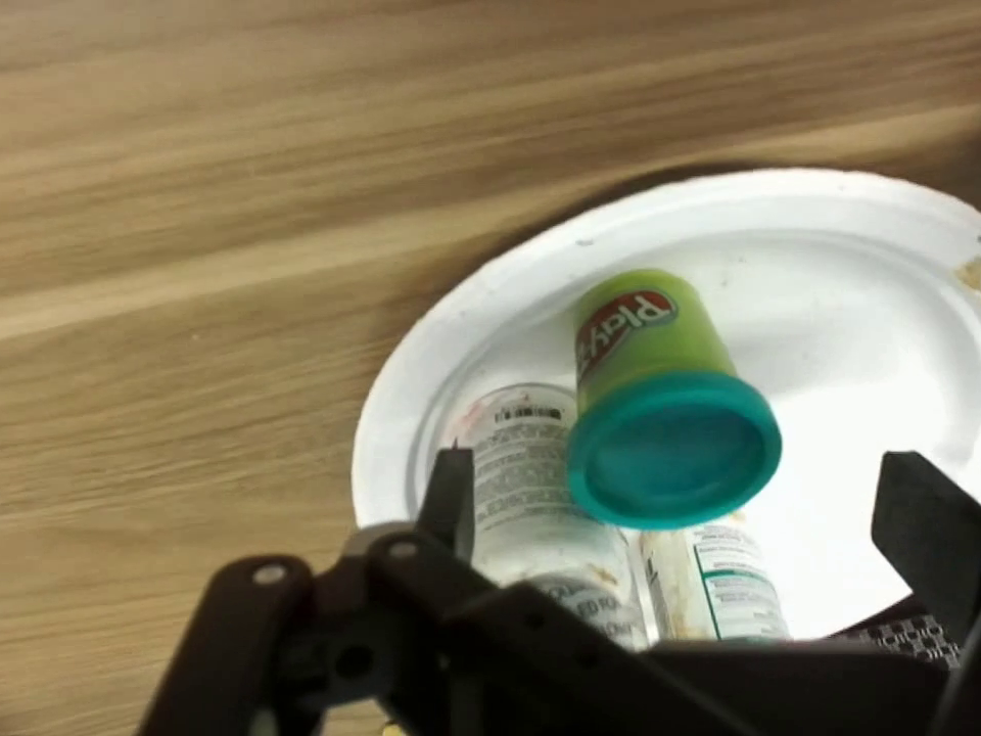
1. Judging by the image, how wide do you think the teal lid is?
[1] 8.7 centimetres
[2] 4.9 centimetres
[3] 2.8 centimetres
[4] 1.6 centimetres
2
